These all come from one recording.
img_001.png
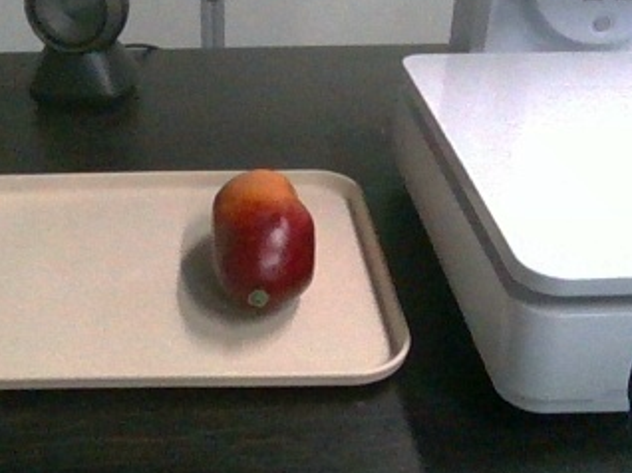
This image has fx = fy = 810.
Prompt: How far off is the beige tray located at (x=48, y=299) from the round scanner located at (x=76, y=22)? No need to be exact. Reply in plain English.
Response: The distance is about 0.33 metres.

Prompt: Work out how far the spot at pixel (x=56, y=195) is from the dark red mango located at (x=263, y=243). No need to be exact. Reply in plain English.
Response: Straight line: 0.21 metres.

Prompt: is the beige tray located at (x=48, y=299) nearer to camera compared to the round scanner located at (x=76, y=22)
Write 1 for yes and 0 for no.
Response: 1

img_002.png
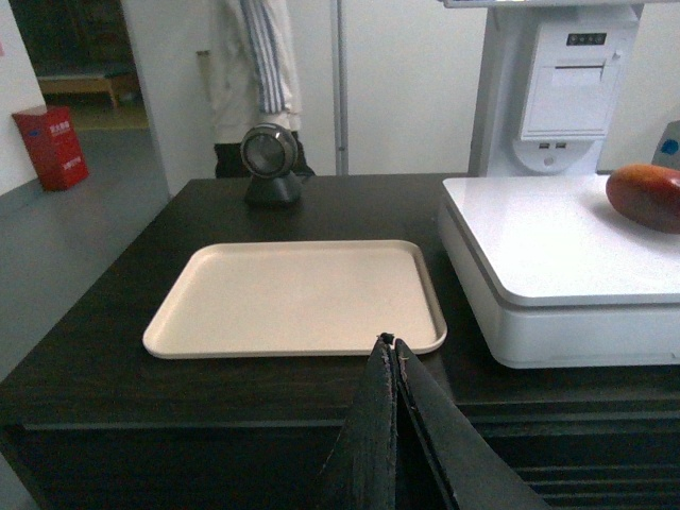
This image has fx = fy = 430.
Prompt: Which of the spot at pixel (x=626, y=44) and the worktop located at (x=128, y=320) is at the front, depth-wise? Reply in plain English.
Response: The worktop located at (x=128, y=320) is in front.

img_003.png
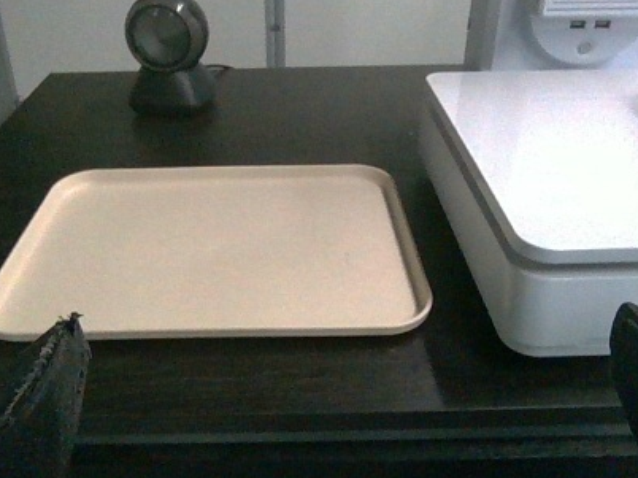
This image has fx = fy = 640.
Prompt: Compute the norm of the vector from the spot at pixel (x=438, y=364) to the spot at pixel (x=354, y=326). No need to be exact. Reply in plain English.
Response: Roughly 0.06 metres.

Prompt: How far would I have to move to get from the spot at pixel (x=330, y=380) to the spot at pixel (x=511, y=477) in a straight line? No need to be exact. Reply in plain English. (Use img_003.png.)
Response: About 0.12 metres apart.

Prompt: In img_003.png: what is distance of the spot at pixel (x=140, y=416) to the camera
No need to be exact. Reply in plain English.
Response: The camera is 0.36 metres from the spot at pixel (x=140, y=416).

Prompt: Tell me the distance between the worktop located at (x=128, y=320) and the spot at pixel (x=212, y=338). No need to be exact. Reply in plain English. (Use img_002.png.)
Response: It comes to 0.11 metres.

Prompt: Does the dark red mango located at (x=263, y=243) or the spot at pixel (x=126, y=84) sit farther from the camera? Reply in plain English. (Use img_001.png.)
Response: My answer is the spot at pixel (x=126, y=84).

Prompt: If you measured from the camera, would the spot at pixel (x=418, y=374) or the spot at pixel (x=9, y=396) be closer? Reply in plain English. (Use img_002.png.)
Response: That's the spot at pixel (x=418, y=374).

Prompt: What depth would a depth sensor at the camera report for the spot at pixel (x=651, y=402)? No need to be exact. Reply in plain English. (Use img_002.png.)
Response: About 0.35 metres.

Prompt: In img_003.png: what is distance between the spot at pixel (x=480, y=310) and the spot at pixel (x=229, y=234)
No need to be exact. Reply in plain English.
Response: 0.20 metres or so.

